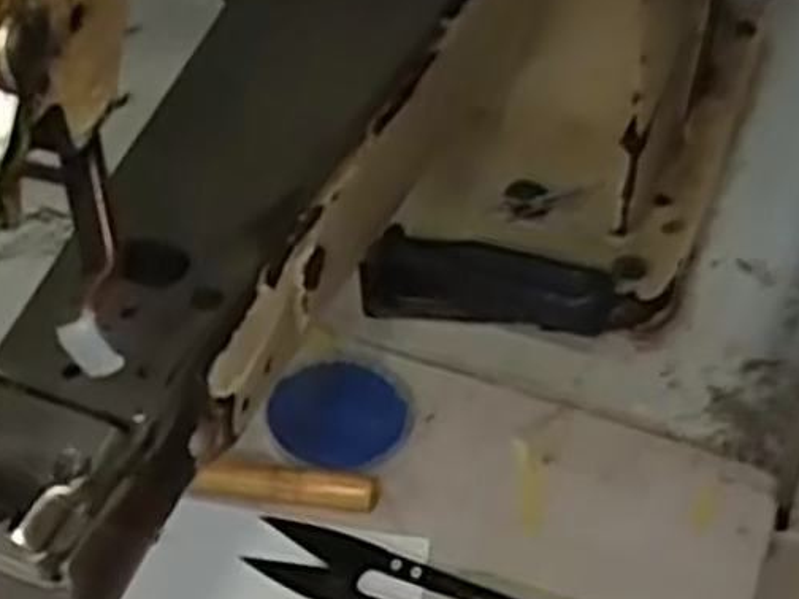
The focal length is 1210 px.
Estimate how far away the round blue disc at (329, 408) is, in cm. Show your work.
Endpoints: (265, 415), (411, 415)
Physical size: about 5.1 cm
Size in the image = 411 - 265 = 146 px
Distance = focal length * physical size / size in the image = 1210 * 5.1 / 146 = 42.3 cm
